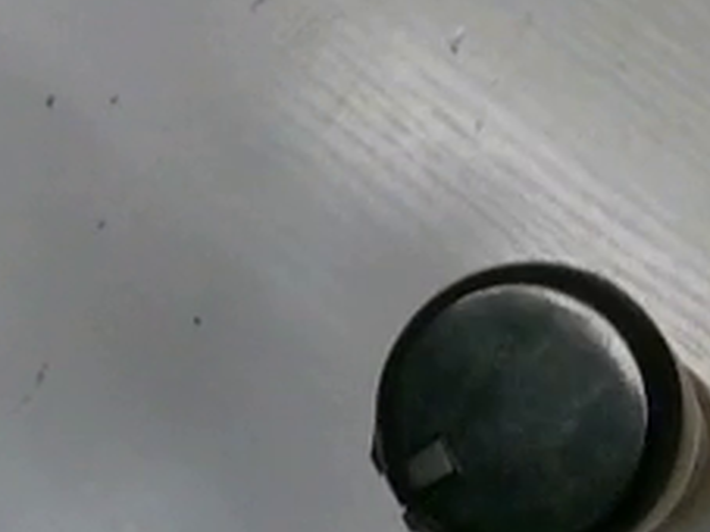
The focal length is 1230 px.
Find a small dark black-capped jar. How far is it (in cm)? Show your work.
Location: (548, 430)
Edges: (405, 515), (659, 331)
Apparent span = sqrt((659 - 405)^2 + (515 - 331)^2) = 314 px
Actual span: about 4.0 cm
Depth = focal length * actual span / apparent span = 1230 * 4.0 / 314 = 15.7 cm
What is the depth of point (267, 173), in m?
0.28
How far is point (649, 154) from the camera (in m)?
0.26
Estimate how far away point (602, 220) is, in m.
0.26
